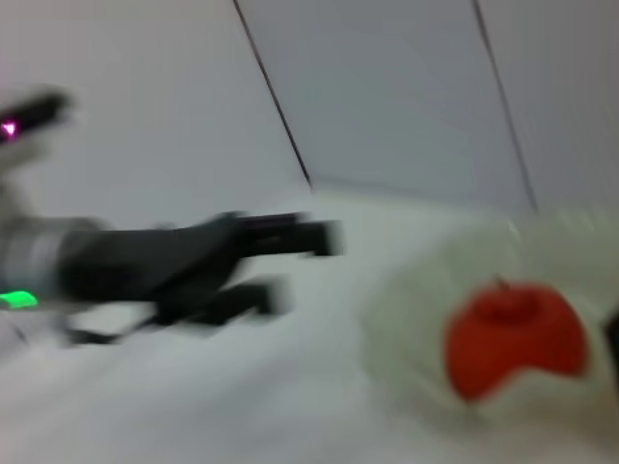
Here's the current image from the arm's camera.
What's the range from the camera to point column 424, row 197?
0.849 meters.
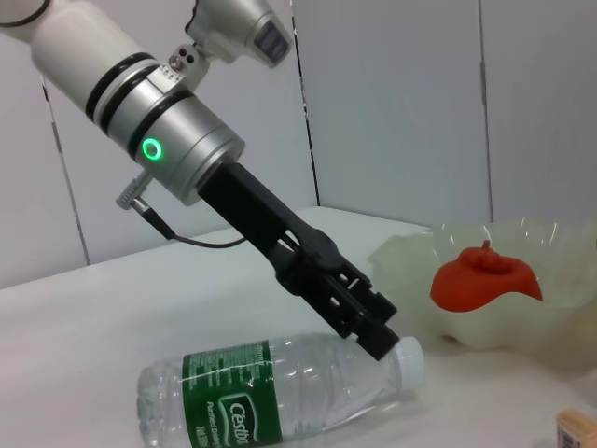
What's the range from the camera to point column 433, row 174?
0.750 meters.
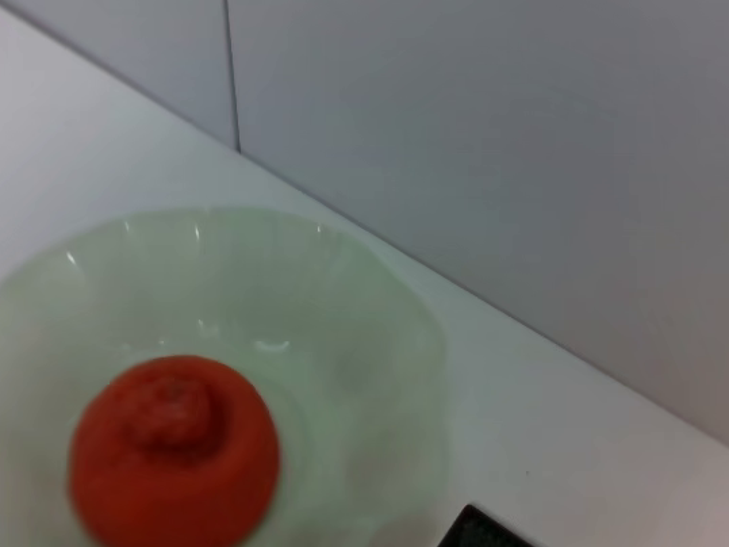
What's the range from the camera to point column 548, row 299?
0.420 meters.
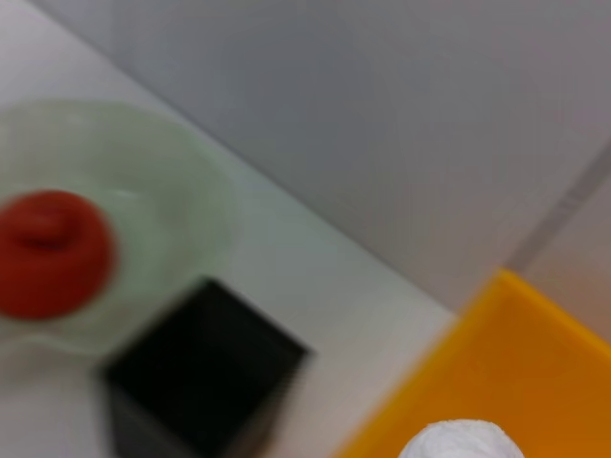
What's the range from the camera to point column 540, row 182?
0.346 meters.
